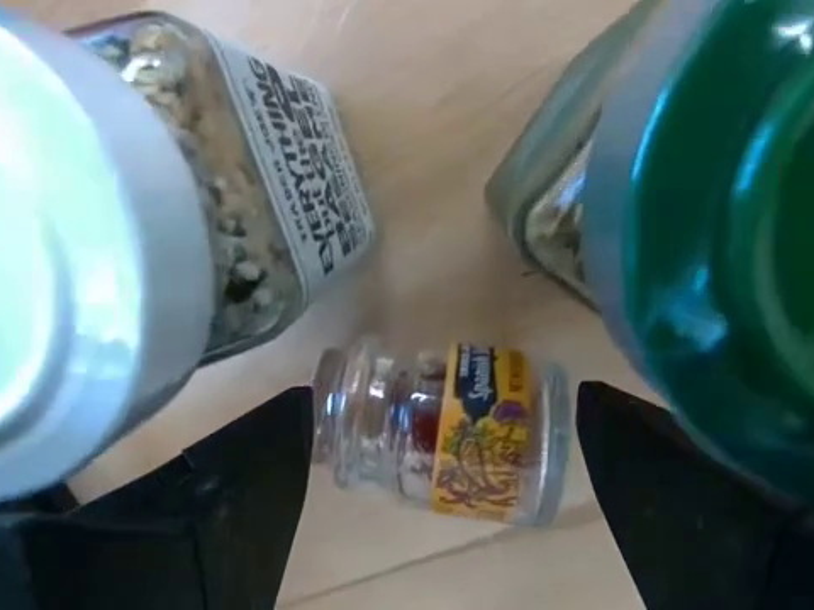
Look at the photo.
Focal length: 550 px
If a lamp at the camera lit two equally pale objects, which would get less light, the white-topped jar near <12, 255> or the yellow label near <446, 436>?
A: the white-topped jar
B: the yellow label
B: the yellow label
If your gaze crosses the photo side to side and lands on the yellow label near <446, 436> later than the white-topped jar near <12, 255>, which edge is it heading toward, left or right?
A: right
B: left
A: right
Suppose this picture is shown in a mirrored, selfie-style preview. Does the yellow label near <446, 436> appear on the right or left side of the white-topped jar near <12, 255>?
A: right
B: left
B: left
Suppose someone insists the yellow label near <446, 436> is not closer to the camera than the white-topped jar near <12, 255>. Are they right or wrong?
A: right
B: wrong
A: right
